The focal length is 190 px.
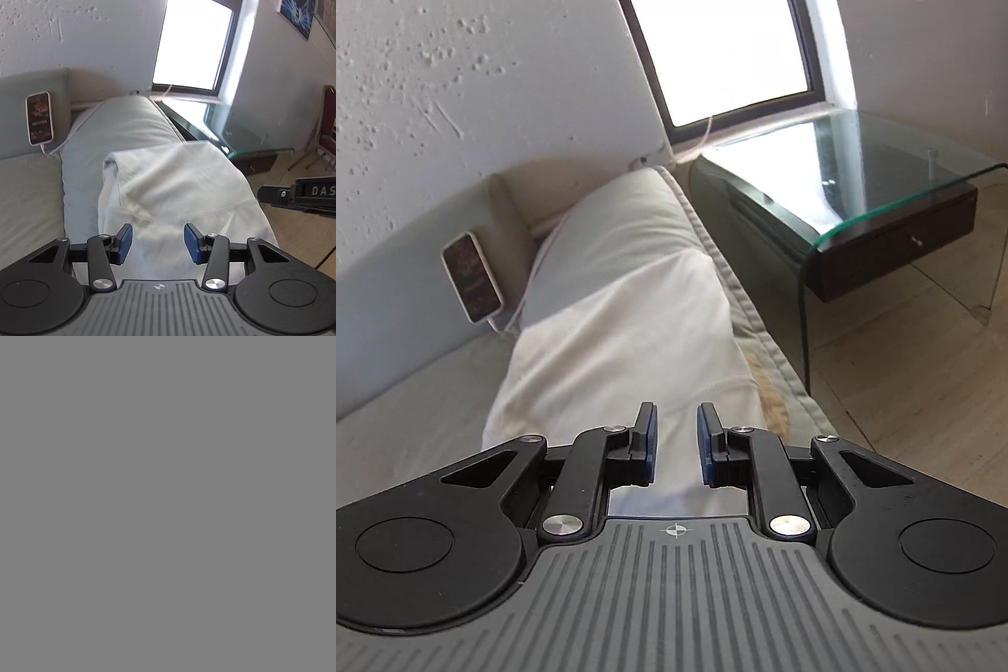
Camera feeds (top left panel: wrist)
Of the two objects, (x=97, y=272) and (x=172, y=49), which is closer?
(x=97, y=272)

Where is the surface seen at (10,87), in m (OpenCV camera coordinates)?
(-0.486, -0.267, 0.409)

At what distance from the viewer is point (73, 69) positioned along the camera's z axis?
574 millimetres

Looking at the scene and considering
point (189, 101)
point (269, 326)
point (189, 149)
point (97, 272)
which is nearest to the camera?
point (269, 326)

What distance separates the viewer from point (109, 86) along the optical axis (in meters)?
0.687

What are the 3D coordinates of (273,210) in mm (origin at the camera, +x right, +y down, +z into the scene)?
(655, 254, 1038)

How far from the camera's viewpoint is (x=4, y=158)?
17.24 inches

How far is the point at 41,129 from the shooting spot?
472mm

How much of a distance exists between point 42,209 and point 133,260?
277 mm

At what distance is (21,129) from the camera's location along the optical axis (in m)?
0.451

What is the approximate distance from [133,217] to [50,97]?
19.62 inches

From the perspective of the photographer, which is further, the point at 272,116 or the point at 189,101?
the point at 272,116

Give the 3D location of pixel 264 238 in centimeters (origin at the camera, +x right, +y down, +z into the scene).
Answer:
(12.4, 8.7, 21.0)

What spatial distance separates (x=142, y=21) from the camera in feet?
1.895

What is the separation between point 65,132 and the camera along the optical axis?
0.525 m

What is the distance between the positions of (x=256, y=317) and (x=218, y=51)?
3.823 ft

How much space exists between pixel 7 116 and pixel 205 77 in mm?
979

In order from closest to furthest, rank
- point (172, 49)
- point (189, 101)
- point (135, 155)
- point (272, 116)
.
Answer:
point (135, 155) < point (172, 49) < point (189, 101) < point (272, 116)

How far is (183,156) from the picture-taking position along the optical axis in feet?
1.036

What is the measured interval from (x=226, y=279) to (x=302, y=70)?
1784 mm

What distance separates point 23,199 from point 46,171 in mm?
112

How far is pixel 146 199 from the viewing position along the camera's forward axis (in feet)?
0.772

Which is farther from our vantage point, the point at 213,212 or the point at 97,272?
the point at 213,212
